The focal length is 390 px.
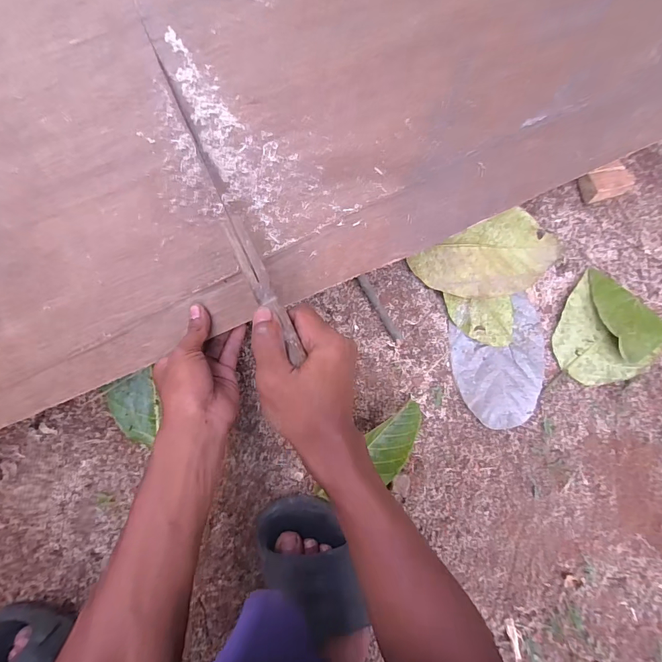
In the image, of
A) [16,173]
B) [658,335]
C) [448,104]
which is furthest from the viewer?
[658,335]

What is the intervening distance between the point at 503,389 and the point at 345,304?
0.222 meters

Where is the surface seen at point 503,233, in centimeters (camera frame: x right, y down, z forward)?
(20.8, -11.7, 47.0)

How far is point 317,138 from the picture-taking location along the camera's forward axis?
40.2cm

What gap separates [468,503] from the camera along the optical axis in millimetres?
490

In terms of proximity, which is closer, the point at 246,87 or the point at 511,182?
the point at 246,87

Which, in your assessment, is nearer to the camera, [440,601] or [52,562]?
[440,601]

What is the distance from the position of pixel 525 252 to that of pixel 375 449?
30.2 cm

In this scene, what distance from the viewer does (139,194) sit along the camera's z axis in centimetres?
38.5

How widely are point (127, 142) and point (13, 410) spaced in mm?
288

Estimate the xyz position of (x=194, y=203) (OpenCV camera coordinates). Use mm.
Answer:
(-137, -128, 392)

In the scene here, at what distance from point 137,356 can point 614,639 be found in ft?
2.232

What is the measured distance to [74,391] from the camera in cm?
39.9

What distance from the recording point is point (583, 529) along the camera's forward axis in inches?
19.48

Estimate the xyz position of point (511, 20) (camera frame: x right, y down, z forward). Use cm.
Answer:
(19.4, -33.3, 41.9)

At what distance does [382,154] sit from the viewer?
16.33 inches

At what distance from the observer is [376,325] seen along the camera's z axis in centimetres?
48.0

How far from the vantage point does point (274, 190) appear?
40.6 centimetres

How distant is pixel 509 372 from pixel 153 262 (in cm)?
42.5

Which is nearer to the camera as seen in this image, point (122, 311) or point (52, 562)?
point (122, 311)

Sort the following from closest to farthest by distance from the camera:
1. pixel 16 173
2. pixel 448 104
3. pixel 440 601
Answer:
pixel 440 601, pixel 16 173, pixel 448 104

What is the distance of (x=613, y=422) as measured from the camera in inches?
19.58

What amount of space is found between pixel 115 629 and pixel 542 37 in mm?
668
